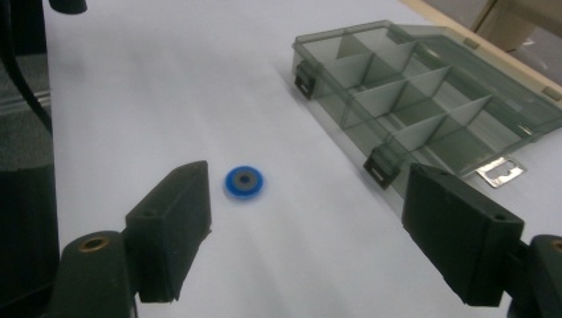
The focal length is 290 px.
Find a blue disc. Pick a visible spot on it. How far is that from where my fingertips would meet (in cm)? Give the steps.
Where the fingertips would meet: pixel (303, 175), depth ≈ 11.2 cm
Blue disc: pixel (244, 179), depth ≈ 22.2 cm
Ahead = object depth − fingertip depth = 22.2 − 11.2 = 11.0 cm
Right of the fingertips ≈ -3.6 cm
Down from the fingertips ≈ 0.9 cm
Total distance = √(ahead² + right² + down²) = √(11.0² + (-3.6)² + 0.9²) = 11.6 cm
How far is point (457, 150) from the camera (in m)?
0.239
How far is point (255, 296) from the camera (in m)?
0.173
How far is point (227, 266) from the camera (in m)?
0.182
